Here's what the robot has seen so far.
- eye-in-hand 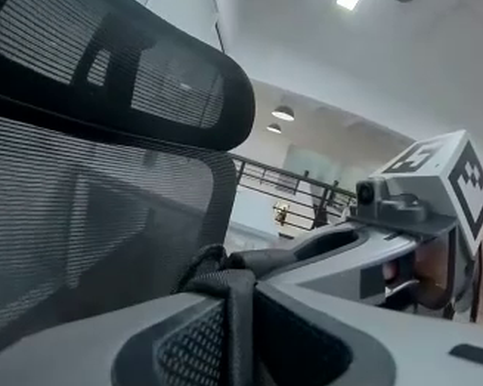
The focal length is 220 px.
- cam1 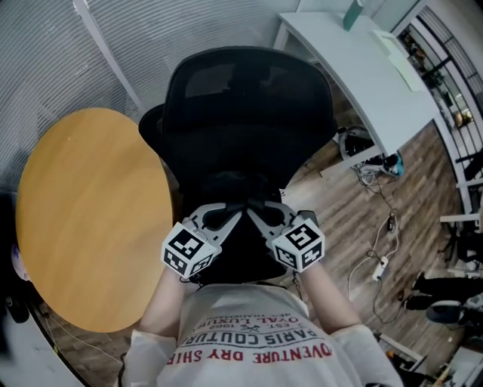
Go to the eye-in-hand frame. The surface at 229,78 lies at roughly 28.8 cm from the camera.
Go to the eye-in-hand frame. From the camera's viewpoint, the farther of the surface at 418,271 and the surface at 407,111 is the surface at 407,111.
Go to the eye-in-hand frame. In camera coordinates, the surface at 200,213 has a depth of 38.7 cm.
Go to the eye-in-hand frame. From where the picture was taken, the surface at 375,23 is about 206.7 cm away.
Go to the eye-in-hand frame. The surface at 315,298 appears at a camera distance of 9.0 cm.
